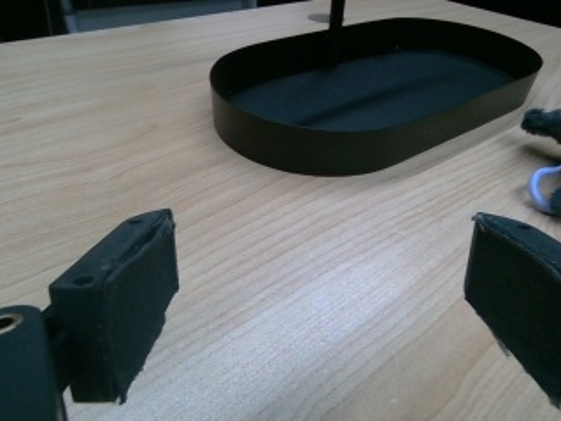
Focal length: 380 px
[request] Checking: how far is the spot at [220, 190] from the spot at [21, 218]? (in centimetres) Use a full sentence.
[reply] A string stretched from the spot at [220, 190] to the spot at [21, 218] would measure 10 cm.
[request] How distant is the spot at [446, 281] from the spot at [137, 149]? (in centimetres) Use a full sentence.
[reply] The spot at [137, 149] and the spot at [446, 281] are 19 cm apart.
[request] Is the spot at [446, 281] nearer the camera than the spot at [220, 190] is? Reply YES or NO.
[reply] YES
[request] What's the depth of the spot at [21, 218] in this frame? (in centimetres) Use a full sentence.
[reply] The spot at [21, 218] is at a depth of 19 cm.
